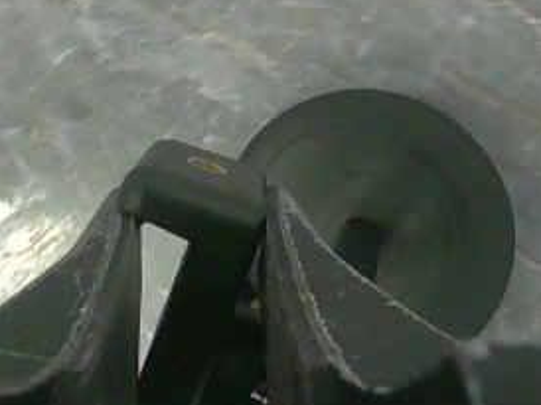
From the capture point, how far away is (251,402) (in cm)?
14.2

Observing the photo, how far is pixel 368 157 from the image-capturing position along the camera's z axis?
0.316 m

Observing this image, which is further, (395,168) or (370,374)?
(395,168)

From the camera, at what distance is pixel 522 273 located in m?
0.320

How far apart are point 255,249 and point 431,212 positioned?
0.611 feet

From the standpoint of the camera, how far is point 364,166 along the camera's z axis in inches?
12.42

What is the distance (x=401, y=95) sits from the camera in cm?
31.9

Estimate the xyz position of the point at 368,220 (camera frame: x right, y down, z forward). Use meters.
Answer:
(0.038, 0.006, 0.314)

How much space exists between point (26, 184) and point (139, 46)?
0.262 ft

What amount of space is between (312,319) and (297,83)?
0.250 meters

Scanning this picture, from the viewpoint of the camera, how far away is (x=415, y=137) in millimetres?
313

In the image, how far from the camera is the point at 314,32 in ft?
1.091

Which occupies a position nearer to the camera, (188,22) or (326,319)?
(326,319)

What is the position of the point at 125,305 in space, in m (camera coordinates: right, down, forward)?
(-0.020, 0.014, 0.106)

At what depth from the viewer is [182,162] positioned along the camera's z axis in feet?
0.456

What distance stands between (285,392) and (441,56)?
252mm

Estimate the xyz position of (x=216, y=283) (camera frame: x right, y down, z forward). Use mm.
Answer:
(-10, 14, 137)

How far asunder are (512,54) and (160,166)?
0.232 m

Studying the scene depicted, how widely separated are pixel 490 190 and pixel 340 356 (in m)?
0.246

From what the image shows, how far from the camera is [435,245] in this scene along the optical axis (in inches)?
12.25

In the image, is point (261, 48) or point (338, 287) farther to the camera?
point (261, 48)

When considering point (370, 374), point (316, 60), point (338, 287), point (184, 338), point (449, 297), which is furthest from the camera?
point (316, 60)

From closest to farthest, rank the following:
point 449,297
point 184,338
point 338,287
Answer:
point 338,287, point 184,338, point 449,297
